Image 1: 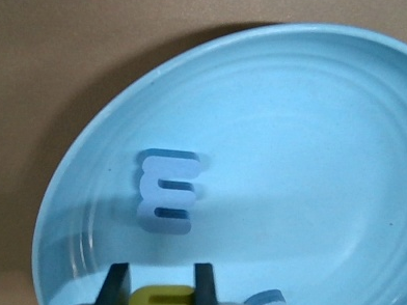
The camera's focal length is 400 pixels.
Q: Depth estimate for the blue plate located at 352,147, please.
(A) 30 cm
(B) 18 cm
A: (B) 18 cm
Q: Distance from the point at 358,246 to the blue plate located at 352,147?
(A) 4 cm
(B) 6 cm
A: (B) 6 cm
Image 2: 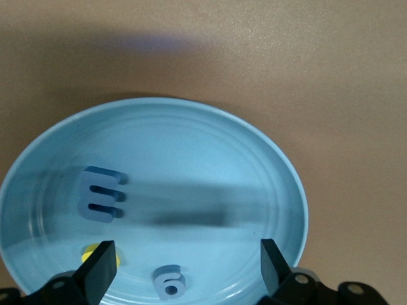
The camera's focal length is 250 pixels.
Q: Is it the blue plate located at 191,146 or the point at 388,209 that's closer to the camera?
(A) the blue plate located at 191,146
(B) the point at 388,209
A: (A) the blue plate located at 191,146
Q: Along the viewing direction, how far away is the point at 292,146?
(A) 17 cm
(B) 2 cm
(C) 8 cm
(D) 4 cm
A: (A) 17 cm
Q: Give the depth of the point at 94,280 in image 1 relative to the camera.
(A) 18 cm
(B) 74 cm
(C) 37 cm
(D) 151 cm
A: (A) 18 cm
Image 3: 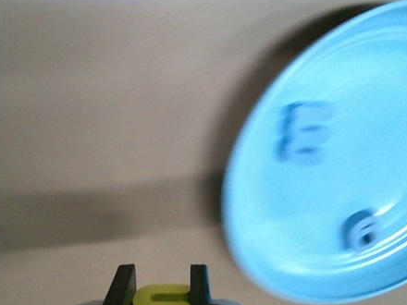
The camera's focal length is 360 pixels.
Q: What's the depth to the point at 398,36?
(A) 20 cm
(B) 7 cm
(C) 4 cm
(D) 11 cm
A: (A) 20 cm
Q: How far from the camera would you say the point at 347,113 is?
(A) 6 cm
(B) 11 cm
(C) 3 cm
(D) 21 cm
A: (D) 21 cm
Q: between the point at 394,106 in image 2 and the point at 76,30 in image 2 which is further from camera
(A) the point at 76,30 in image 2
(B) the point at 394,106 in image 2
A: (B) the point at 394,106 in image 2
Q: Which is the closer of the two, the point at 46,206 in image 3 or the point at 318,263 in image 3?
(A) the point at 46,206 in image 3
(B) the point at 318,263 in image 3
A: (A) the point at 46,206 in image 3
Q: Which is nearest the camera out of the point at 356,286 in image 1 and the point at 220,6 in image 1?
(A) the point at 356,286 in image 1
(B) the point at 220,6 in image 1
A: (B) the point at 220,6 in image 1
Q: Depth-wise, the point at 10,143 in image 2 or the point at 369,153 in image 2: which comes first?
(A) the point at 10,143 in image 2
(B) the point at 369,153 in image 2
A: (A) the point at 10,143 in image 2
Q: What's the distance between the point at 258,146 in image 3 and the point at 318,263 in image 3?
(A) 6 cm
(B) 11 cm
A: (B) 11 cm
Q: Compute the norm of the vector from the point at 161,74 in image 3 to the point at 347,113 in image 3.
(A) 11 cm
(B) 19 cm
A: (A) 11 cm
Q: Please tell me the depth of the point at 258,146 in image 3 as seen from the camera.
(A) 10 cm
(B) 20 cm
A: (B) 20 cm
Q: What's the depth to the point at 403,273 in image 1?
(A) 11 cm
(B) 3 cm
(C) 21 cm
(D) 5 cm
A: (C) 21 cm
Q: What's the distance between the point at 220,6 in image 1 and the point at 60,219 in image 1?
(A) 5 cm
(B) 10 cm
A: (B) 10 cm
